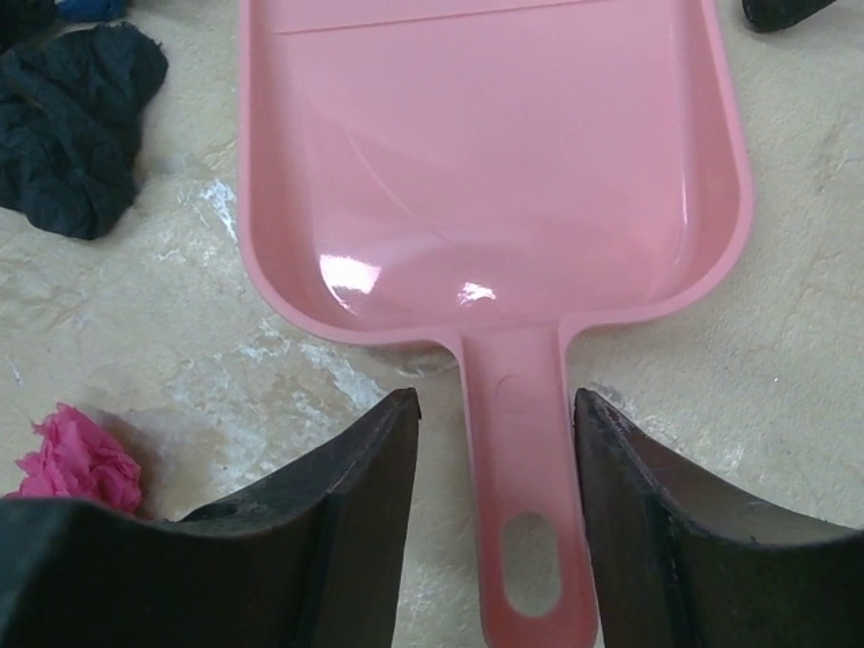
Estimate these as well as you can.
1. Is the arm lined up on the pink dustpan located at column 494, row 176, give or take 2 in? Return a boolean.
True
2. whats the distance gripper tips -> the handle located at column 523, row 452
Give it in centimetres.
1.2 cm
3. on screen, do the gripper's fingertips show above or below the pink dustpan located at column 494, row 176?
Below
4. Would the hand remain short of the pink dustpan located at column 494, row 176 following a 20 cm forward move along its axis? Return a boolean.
False
